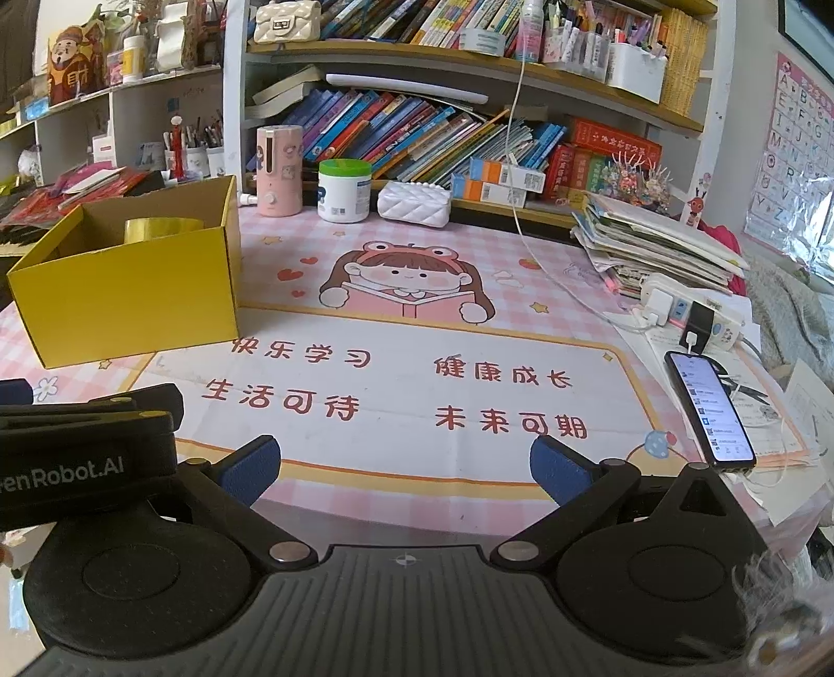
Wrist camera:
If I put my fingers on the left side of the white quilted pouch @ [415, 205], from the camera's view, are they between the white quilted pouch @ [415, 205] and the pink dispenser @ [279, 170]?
Yes.
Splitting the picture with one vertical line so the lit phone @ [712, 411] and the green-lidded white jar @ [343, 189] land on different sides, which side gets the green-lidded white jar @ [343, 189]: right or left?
Left.
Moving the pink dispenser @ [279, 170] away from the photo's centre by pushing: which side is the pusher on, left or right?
Right.
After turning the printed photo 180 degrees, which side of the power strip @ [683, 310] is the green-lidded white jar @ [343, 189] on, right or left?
Right.
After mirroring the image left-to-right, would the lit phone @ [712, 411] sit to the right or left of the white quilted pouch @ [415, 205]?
Left.
